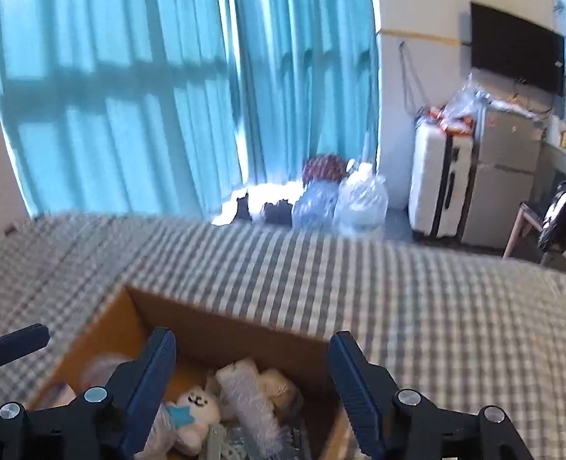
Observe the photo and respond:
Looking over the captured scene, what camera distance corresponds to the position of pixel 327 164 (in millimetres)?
1996

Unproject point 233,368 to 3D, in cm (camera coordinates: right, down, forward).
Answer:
(-4.1, 11.7, 24.6)

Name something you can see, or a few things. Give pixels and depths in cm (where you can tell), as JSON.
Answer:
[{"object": "small white plush bear", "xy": [198, 413], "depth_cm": 21.9}, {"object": "wall TV", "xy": [517, 46]}, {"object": "white tube", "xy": [248, 400], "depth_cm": 21.9}, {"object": "grey-and-white checked bedspread", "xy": [481, 329], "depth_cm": 29.2}, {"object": "white suitcase", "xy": [441, 187], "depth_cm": 148.0}]

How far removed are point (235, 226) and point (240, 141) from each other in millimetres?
1717

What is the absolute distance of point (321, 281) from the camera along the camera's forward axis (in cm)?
38.3

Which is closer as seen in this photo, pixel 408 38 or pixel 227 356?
pixel 227 356

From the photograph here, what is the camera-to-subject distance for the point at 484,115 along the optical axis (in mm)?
1261

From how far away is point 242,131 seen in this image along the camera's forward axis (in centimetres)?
205.9

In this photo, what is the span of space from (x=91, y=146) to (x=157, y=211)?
1.461ft

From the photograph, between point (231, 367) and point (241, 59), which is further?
point (241, 59)

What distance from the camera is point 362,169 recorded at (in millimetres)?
1457

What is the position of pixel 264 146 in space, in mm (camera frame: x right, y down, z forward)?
(-126, -590, 2152)

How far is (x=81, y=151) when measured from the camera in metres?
0.85

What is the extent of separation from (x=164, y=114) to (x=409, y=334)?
4.139ft

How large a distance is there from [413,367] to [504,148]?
1551 millimetres

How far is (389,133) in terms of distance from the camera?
181.8cm

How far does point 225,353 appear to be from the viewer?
0.26 meters

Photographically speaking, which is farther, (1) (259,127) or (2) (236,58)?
(1) (259,127)
